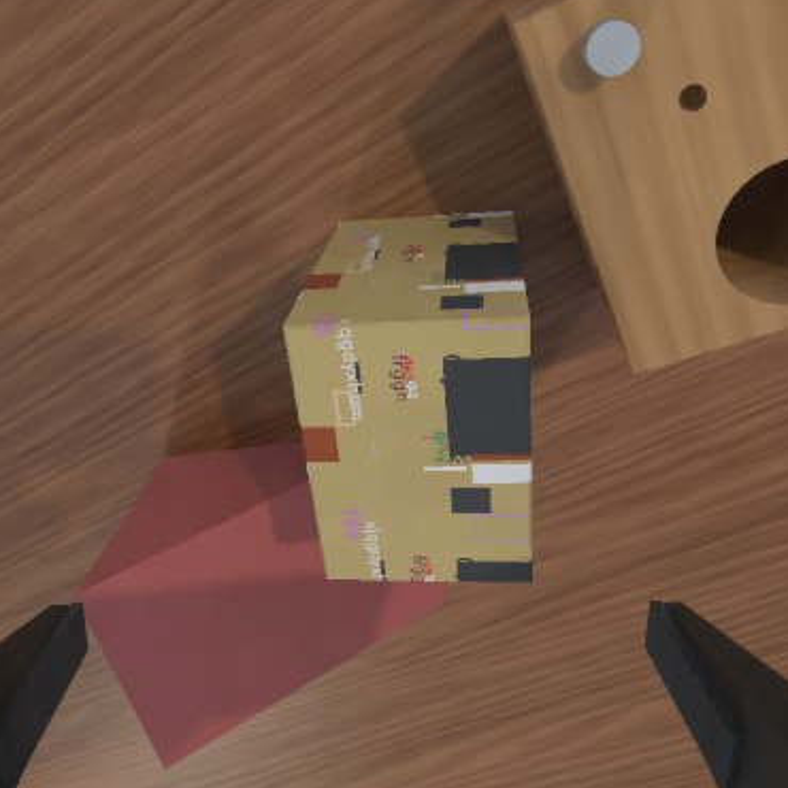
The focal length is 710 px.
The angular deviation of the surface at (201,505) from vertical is 0 degrees.
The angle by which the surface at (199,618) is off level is 35 degrees.
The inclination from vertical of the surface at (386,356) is 90 degrees.
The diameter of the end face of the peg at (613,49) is 1 cm.
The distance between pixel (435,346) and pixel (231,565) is 13 cm.
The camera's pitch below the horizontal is 58 degrees.
